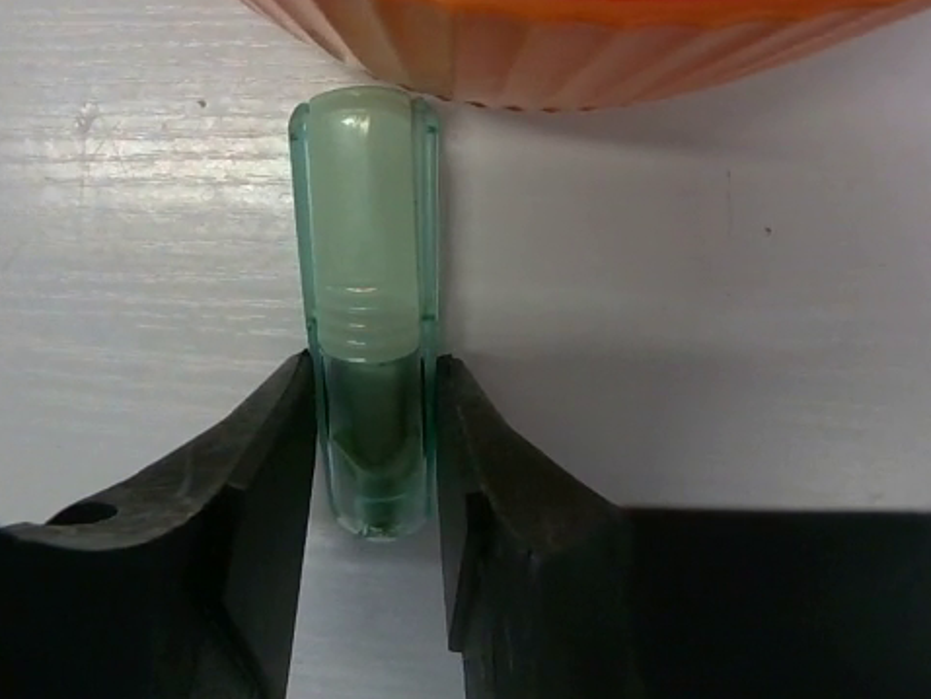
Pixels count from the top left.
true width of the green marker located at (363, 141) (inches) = 1.0
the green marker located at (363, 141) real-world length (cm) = 8.4
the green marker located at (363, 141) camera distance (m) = 0.134
